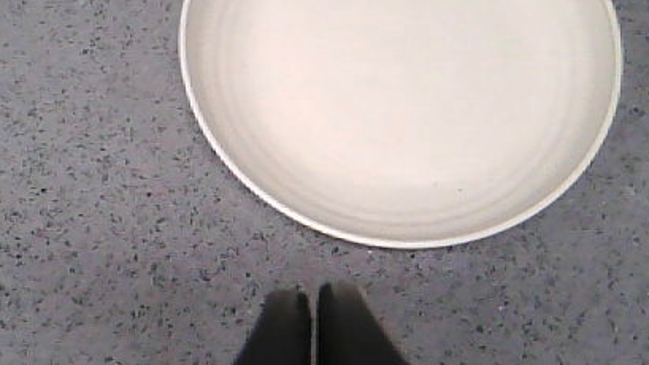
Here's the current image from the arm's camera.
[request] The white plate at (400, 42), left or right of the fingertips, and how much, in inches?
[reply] 1.8 inches to the right
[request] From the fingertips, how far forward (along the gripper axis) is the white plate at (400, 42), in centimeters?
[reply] 26.0 centimeters
